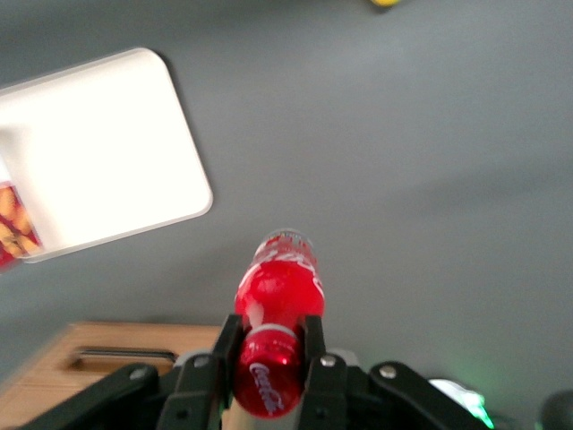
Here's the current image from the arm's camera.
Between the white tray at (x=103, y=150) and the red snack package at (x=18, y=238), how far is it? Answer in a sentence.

The red snack package at (x=18, y=238) and the white tray at (x=103, y=150) are 20 cm apart.

